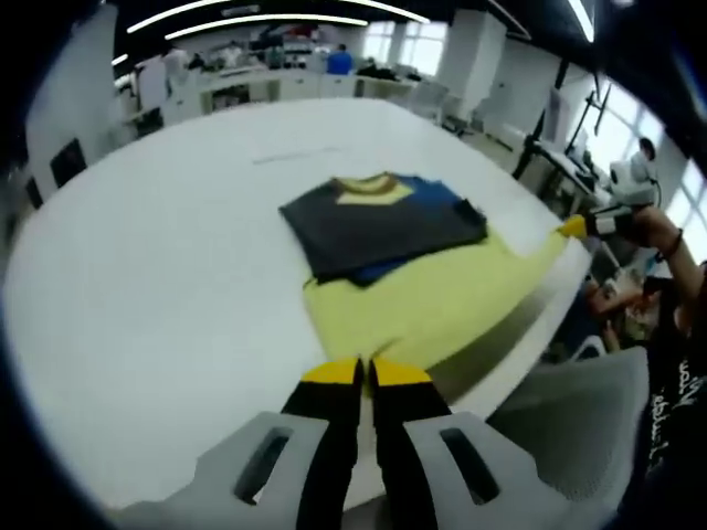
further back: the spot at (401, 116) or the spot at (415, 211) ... The spot at (401, 116)
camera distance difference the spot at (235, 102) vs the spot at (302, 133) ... 269.2 centimeters
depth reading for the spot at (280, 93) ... 173.1 centimeters
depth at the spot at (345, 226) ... 32.6 centimeters
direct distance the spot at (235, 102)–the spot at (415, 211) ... 480.8 centimeters
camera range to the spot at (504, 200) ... 50.0 centimeters
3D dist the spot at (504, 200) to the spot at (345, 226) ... 43.1 centimeters
